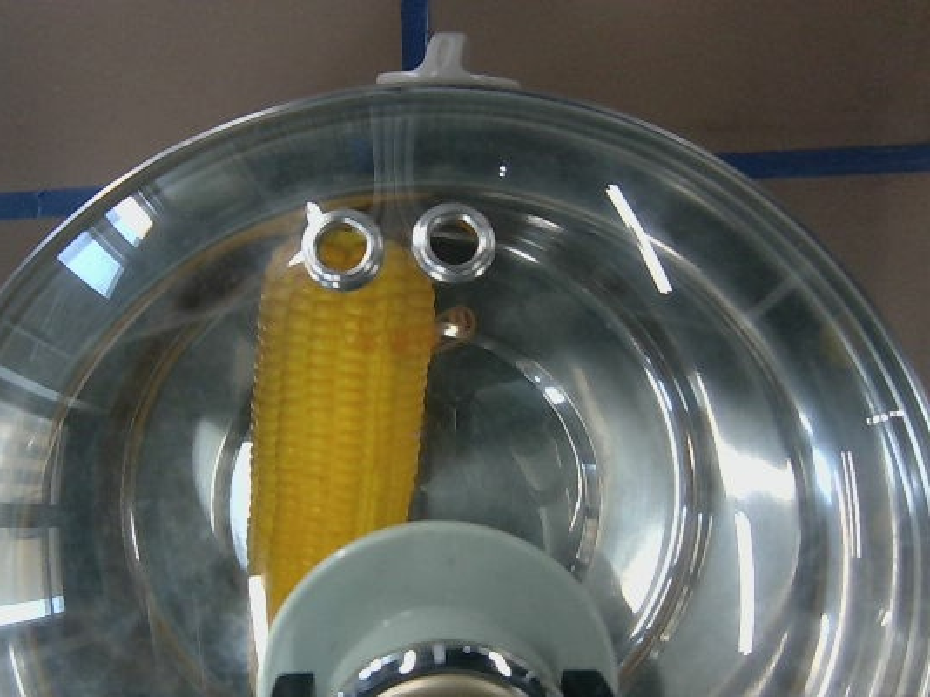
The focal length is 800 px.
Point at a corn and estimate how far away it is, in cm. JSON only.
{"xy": [340, 387], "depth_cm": 21.9}
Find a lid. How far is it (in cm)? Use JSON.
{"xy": [594, 356], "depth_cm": 26.5}
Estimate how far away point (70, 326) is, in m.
0.180
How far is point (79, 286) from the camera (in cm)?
17.6
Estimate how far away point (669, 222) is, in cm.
17.9
